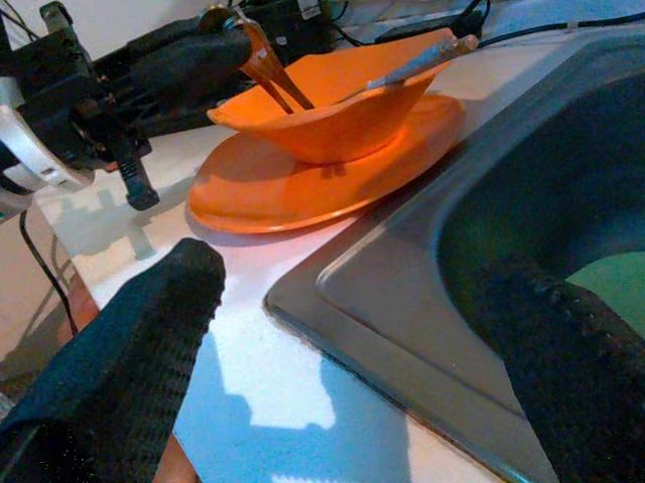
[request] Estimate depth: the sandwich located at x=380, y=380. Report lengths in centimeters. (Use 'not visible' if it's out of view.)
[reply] not visible
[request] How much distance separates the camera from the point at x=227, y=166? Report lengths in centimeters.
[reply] The estimated depth of the point at x=227, y=166 from the camera is 36.1 cm.
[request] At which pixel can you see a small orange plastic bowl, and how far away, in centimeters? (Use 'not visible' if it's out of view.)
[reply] x=333, y=106, 23.7 cm
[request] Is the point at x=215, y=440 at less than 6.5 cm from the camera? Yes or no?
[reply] no
